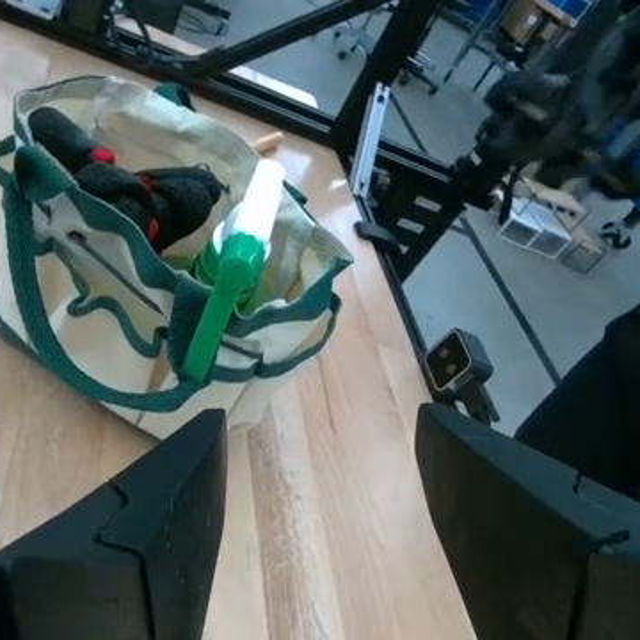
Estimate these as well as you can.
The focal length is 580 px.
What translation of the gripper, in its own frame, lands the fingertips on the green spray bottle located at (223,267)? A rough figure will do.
3 centimetres to the left, then 0 centimetres up, then 10 centimetres forward
